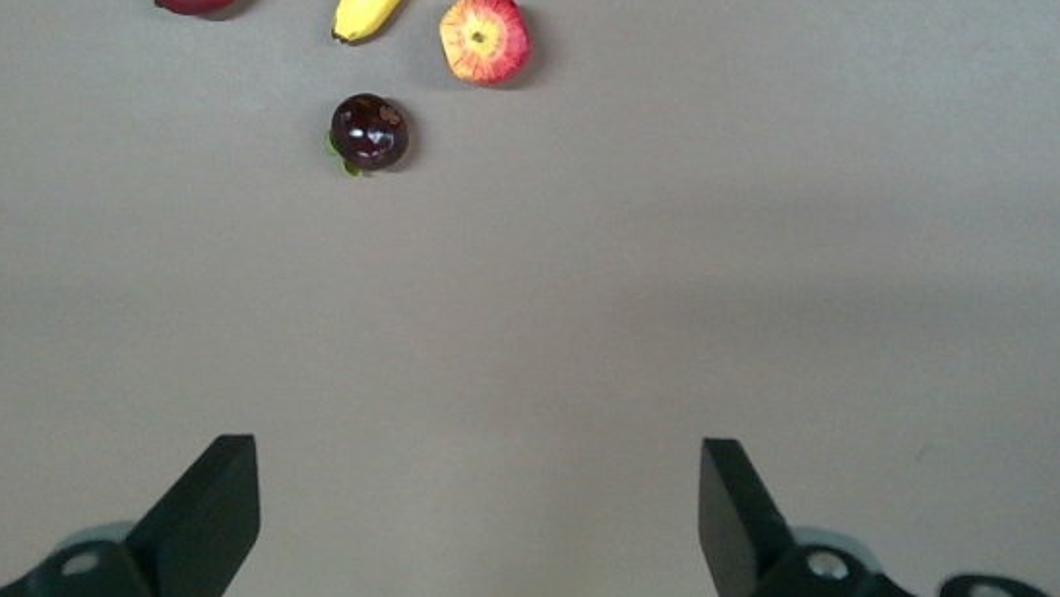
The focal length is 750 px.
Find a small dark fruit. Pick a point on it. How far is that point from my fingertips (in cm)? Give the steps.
Where the fingertips would meet: at (478, 476), depth: about 16.4 cm
Small dark fruit: at (367, 136), depth: about 57.2 cm
Ahead = object depth - fingertip depth = 57.2 - 16.4 = 40.8 cm
Right of the fingertips: about -11.0 cm
Down from the fingertips: about -10.5 cm
Distance = sqrt(ahead^2 + right^2 + down^2) = sqrt(40.8^2 + (-11.0)^2 + (-10.5)^2) = 43.5 cm
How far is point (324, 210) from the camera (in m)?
0.631
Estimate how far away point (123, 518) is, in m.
0.669
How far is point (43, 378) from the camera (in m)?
0.657
